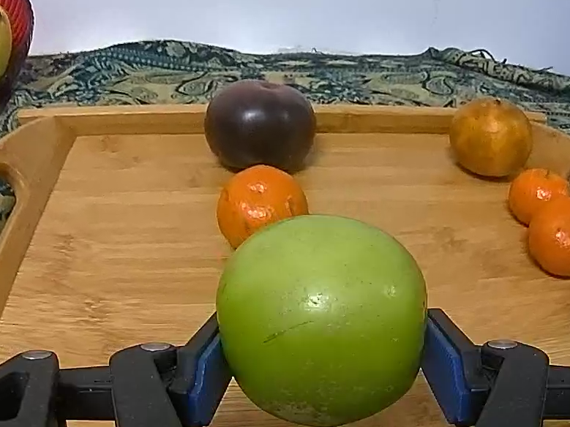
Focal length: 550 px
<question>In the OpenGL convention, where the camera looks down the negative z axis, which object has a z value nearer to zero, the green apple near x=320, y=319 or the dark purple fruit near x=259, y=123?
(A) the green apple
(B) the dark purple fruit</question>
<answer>A</answer>
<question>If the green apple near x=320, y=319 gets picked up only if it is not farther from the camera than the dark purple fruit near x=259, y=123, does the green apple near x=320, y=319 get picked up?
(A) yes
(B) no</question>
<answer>A</answer>
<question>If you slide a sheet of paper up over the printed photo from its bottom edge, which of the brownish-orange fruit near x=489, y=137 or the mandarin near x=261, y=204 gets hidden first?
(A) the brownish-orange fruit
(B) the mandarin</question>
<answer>B</answer>
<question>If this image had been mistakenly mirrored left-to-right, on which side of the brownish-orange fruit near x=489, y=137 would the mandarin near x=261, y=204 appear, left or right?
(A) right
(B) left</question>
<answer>A</answer>
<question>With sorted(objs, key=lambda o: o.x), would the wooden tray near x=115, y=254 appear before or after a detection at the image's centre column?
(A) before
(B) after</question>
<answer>A</answer>
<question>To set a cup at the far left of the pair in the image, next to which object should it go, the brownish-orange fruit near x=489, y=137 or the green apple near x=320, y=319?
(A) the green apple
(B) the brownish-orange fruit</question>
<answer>A</answer>
